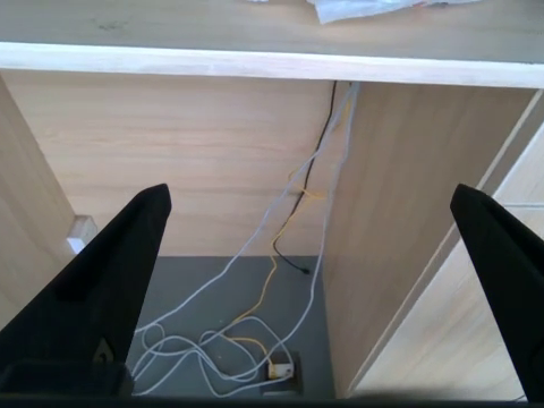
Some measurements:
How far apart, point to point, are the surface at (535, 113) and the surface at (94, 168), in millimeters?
1008 millimeters

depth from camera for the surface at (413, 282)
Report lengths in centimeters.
53.1 centimeters

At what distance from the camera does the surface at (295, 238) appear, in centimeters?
124.5 centimeters

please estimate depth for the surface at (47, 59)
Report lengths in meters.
0.244 meters

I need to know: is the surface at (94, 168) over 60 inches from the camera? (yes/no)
no

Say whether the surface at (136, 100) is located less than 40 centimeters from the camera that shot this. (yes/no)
no

